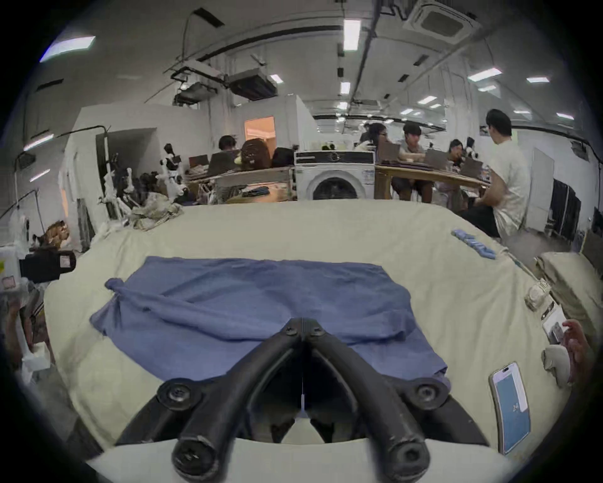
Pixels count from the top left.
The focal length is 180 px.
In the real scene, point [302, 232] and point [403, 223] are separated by 37.7 cm, point to point.
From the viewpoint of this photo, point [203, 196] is 423.1 cm away.
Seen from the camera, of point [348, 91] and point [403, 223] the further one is point [348, 91].
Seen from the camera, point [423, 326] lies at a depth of 21.6 cm.
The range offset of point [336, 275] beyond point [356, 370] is 25.5 cm.
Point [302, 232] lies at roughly 56.4 cm from the camera.
